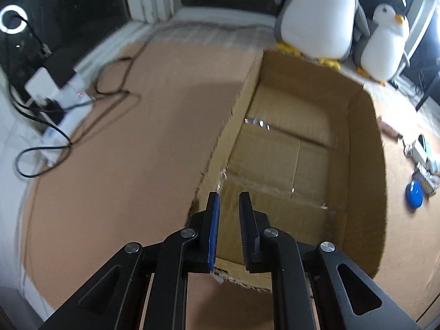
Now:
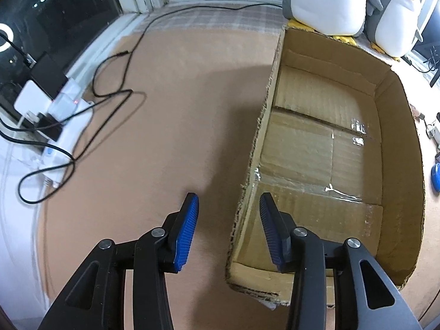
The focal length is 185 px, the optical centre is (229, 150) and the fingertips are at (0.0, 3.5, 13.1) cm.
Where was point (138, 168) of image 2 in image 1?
[126, 160]
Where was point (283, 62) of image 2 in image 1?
[261, 80]
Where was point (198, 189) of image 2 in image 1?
[176, 183]
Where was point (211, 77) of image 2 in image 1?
[198, 88]
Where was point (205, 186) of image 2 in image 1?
[182, 181]
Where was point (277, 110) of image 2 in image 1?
[248, 120]
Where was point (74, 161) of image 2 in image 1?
[71, 145]
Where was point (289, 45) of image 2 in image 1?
[267, 65]
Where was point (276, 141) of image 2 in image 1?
[244, 147]
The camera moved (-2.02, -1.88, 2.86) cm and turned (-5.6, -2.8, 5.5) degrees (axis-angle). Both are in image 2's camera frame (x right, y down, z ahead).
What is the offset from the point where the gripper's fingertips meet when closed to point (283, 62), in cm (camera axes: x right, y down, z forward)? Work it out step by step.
Same point in image 1: (261, 80)
Lens distortion: too large to triangulate
Depth ≈ 21.2 cm
Right of the camera ≈ 7.0 cm
Down from the camera ≈ -11.5 cm
From the fingertips = (right, down, depth) − fingertips = (7.0, -11.5, 21.2) − (0.0, 3.5, 13.1) = (7.0, -15.0, 8.1) cm
If I closed now, would that point be between the fingertips? no
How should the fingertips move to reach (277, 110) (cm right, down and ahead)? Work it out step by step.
Same point in image 1: (248, 120)
Lens distortion: too large to triangulate
Depth ≈ 19.6 cm
Right of the camera ≈ 5.2 cm
Down from the camera ≈ -4.5 cm
From the fingertips = (right, down, depth) − fingertips = (5.2, -4.5, 19.6) − (0.0, 3.5, 13.1) = (5.2, -8.0, 6.5) cm
If I closed now, would that point be between the fingertips? no
